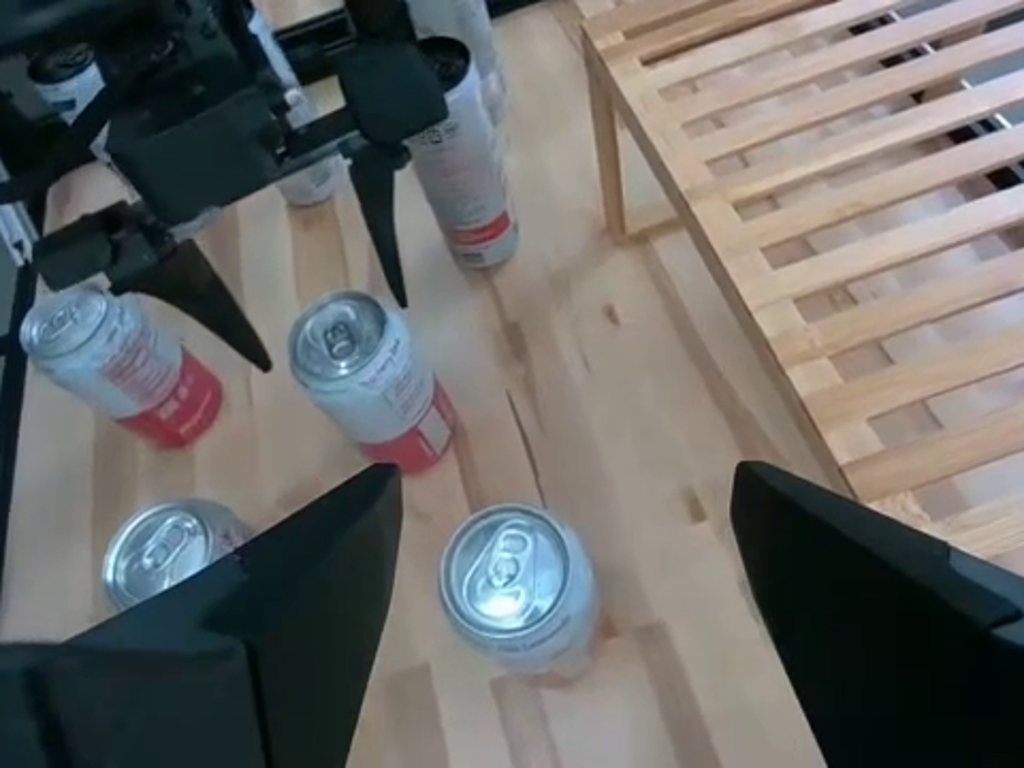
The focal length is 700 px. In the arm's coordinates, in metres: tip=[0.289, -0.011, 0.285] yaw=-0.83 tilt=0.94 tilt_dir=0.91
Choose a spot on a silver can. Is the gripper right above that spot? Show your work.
Silver can: at (517, 583)
Spot straight below the gripper: (666, 716)
Error right in the picture ≈ -0.050 m
Error up in the picture ≈ 0.037 m
Picture right, in the arm's axes = (cos(yaw), sin(yaw)) = (cos(-0.83), sin(-0.83)) = (0.675, -0.738)
Picture up, in the arm's axes = (-sin(yaw), cos(yaw)) = (0.738, 0.675)
Move = error right × picture right + error up × picture up = -0.050 × (0.675, -0.738) + 0.037 × (0.738, 0.675) = (-0.006, 0.062) m
Goal = tip + move = (0.289, -0.011) + (-0.006, 0.062) = (0.283, 0.051) m
Distance to move = √((-0.006)² + 0.062²) = 0.062 m
Lined up (within 0.02 m)? 0.062 ≥ 0.02, so no
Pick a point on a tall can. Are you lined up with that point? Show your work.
Tall can: at (457, 148)
Spot straight below the gripper: (666, 716)
Error right in the picture ≈ -0.085 m
Error up in the picture ≈ 0.293 m
Picture right, in the arm's axes = (cos(yaw), sin(yaw)) = (cos(-0.83), sin(-0.83)) = (0.675, -0.738)
Picture up, in the arm's axes = (-sin(yaw), cos(yaw)) = (0.738, 0.675)
Move = error right × picture right + error up × picture up = -0.085 × (0.675, -0.738) + 0.293 × (0.738, 0.675) = (0.159, 0.261) m
Goal = tip + move = (0.289, -0.011) + (0.159, 0.261) = (0.448, 0.250) m
Distance to move = √(0.159² + 0.261²) = 0.306 m
Lined up (within 0.02 m)? 0.306 ≥ 0.02, so no
